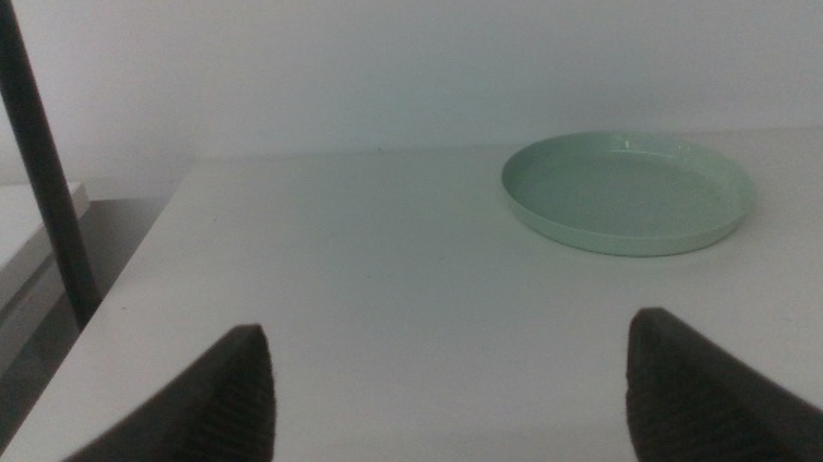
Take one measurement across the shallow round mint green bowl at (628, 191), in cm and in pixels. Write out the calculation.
Actual size ≈ 18.7 cm
Edge pixels: (501, 188), (755, 201)
Size in pixels = √((755 − 501)² + (201 − 188)²) = 254 px
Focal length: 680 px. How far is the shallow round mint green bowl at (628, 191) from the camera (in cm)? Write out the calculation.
Depth = focal length × actual size ÷ size in pixels = 680 × 18.7 ÷ 254 = 50.1 cm
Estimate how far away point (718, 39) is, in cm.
62.3
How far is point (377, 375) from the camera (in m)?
0.375
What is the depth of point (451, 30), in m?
0.610
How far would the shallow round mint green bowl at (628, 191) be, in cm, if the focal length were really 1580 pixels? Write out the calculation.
Depth = focal length × actual size ÷ size in pixels = 1580 × 18.7 ÷ 254 = 116.3 cm
